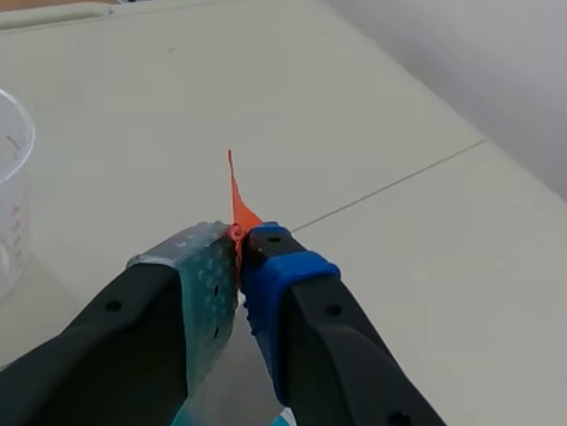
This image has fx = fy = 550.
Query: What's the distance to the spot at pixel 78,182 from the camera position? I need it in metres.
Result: 0.346 m from the camera.
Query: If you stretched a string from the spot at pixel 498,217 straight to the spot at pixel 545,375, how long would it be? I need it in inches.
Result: That's roughly 5.2 in.
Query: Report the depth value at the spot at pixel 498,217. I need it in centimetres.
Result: It's roughly 42.8 cm from the lens.
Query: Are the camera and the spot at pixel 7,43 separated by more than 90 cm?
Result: no
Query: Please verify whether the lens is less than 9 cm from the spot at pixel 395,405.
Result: yes
